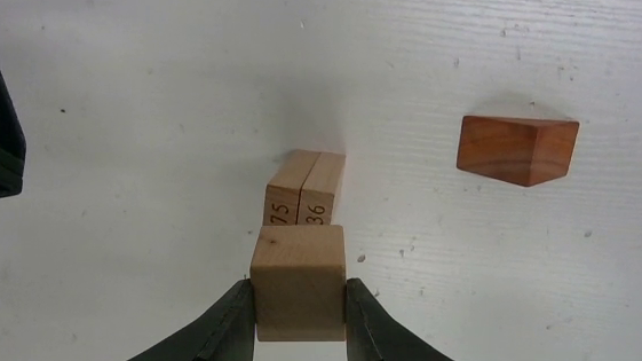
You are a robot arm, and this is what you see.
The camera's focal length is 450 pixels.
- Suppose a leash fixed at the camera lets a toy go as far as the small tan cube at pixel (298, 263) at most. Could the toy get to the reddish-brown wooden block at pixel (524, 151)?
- No.
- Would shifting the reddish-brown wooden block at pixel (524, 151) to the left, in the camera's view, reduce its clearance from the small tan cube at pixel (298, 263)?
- Yes.
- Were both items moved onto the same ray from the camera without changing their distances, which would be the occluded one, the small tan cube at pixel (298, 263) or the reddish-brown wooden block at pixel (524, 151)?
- The reddish-brown wooden block.
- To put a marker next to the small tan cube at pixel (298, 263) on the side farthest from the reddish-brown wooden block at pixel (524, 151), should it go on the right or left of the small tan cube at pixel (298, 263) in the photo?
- Left.
